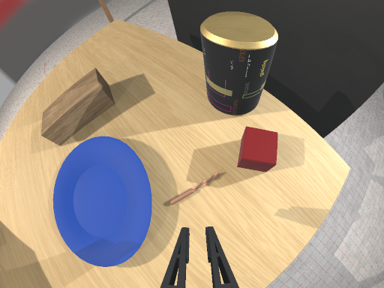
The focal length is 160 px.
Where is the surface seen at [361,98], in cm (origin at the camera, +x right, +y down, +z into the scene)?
(39.7, -10.8, 22.2)

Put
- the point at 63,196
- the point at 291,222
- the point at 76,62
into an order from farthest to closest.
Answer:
the point at 76,62 → the point at 63,196 → the point at 291,222

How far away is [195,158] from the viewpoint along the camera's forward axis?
191mm

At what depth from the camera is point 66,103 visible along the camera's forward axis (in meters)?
0.198

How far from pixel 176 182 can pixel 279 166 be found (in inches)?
4.83

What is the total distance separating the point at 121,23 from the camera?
383mm

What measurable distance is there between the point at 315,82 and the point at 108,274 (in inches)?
22.71

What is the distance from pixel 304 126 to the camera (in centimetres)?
18.6

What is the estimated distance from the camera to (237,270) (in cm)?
13.6

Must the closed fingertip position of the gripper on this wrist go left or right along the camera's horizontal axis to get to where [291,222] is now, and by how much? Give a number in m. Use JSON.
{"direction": "right", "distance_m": 0.109}

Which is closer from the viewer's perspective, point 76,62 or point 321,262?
point 76,62

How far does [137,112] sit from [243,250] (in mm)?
228

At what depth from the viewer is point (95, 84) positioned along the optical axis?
200 mm

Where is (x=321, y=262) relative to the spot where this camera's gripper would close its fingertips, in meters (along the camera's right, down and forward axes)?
(0.708, 0.591, 0.411)

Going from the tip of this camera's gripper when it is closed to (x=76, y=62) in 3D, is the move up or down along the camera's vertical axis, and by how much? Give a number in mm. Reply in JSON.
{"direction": "up", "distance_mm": 292}

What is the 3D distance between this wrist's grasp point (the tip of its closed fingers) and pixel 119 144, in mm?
143

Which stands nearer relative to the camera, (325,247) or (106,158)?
(106,158)

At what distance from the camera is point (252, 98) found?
17.1 cm

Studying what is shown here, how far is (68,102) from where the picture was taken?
0.199 meters

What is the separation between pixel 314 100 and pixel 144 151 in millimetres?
461

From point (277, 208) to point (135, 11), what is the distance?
9.402 feet

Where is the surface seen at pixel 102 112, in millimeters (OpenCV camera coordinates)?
(-149, -52, 239)

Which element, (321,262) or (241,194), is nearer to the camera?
(241,194)

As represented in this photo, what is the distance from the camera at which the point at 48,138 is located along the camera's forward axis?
20.1cm

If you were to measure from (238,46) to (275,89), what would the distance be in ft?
1.469

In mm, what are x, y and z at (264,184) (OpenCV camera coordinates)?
(82, 46, 168)

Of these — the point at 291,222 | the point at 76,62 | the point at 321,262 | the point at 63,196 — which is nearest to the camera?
the point at 291,222
